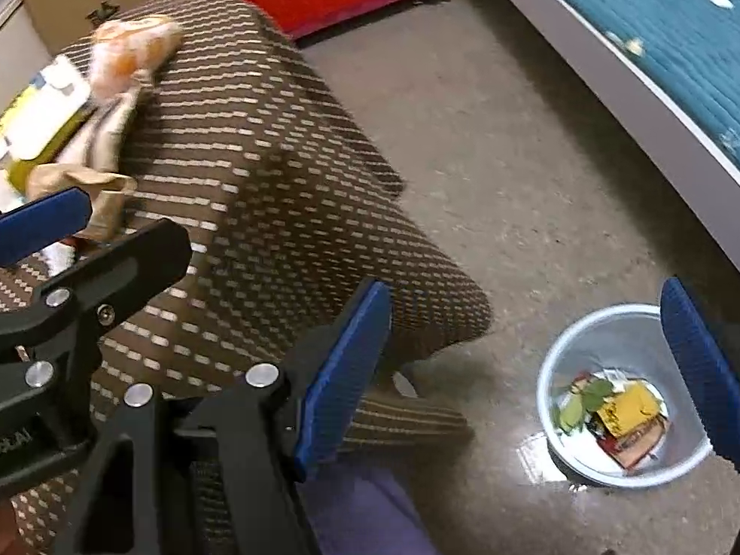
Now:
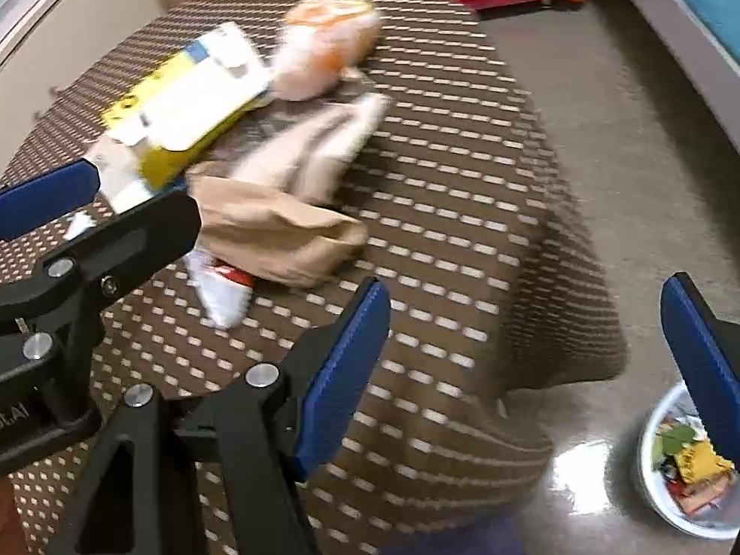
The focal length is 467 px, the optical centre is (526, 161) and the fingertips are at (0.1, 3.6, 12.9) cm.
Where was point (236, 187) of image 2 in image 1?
[52, 166]
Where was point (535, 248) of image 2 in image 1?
[274, 184]
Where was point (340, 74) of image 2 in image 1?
[131, 75]
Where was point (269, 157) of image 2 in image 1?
[76, 144]
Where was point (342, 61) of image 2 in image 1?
[136, 66]
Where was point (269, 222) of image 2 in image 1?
[67, 184]
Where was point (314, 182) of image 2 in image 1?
[102, 156]
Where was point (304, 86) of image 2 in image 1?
[109, 91]
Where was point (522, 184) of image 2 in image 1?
[251, 129]
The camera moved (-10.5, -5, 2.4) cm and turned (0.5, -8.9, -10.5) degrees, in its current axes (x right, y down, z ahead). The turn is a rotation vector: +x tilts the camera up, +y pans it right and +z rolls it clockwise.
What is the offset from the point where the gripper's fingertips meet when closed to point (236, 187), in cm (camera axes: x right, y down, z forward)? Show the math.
Match in image 1: (52, 166)
Lens distortion: too large to triangulate
Depth by eye ≈ 16.1 cm
Right of the camera ≈ -11.7 cm
Down from the camera ≈ 1.0 cm
Offset = (right, down, depth) − fingertips = (-11.7, 1.0, 16.1) − (0.1, 3.6, 12.9) = (-11.8, -2.6, 3.2) cm
Between the fingers? no
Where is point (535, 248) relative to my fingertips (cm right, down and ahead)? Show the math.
Match in image 1: (274, 184)
Lens distortion: too large to triangulate
Depth by eye ≈ 20.6 cm
Right of the camera = (x − centre x) × depth / focal length = (535 − 526) × 20.6 / 467 = 0.4 cm
Down from the camera = (y − centre y) × depth / focal length = (248 − 161) × 20.6 / 467 = 3.8 cm
Offset = (right, down, depth) − fingertips = (0.4, 3.8, 20.6) − (0.1, 3.6, 12.9) = (0.3, 0.2, 7.7) cm
Between the fingers? no
